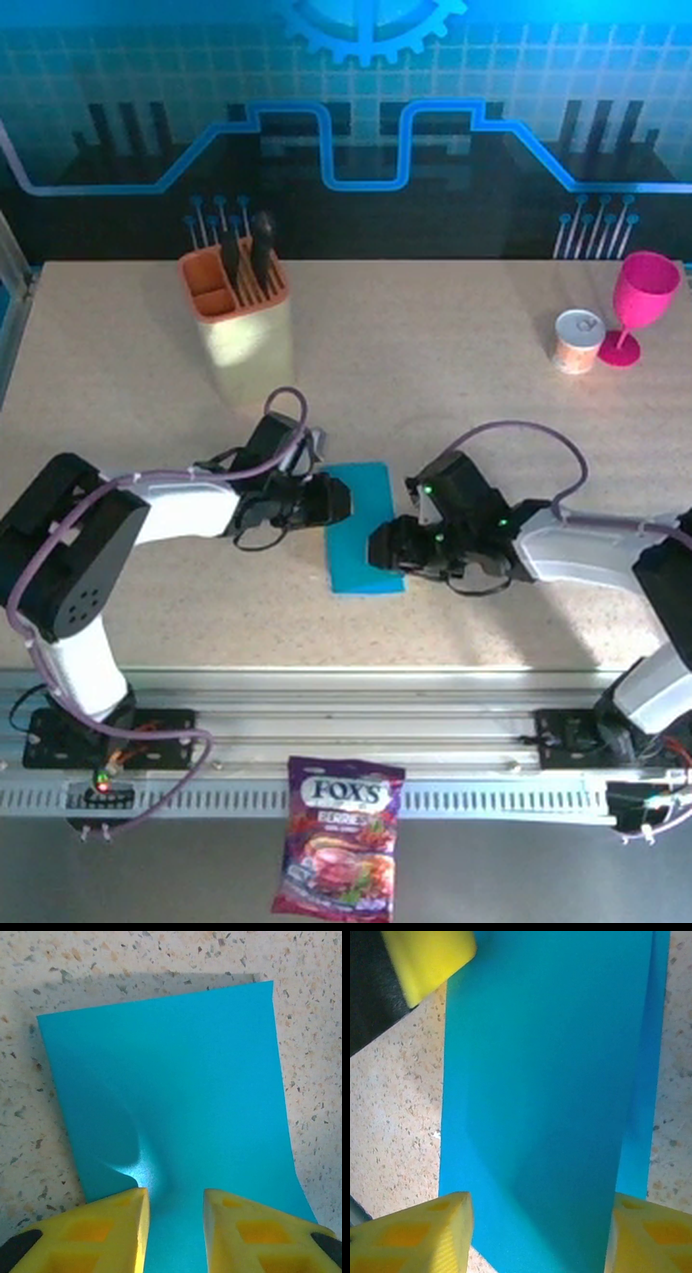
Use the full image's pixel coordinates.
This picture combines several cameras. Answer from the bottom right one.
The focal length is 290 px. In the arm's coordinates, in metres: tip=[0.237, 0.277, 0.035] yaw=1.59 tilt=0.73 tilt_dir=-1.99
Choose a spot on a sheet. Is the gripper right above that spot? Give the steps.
Sheet: pixel (536, 1066)
Where the gripper would land: (560, 1188)
Gap right in the picture: about -0.014 m
Gap up in the picture: about 0.043 m
Picture right, in the arm's axes = (cos(yaw), sin(yaw)) = (cos(1.59), sin(1.59)) = (-0.019, 1.000)
Picture up, in the arm's axes = (-sin(yaw), cos(yaw)) = (-1.000, -0.019)
Move = gap right * picture right + gap up * picture up = -0.014 * (-0.019, 1.000) + 0.043 * (-1.000, -0.019) = (-0.043, -0.015) m
Target = tip + move = (0.237, 0.277) + (-0.043, -0.015) = (0.194, 0.262) m
Distance to move = sqrt((-0.043)^2 + (-0.015)^2) = 0.046 m
Lined up (within 0.02 m)? 0.046 >= 0.02, so no
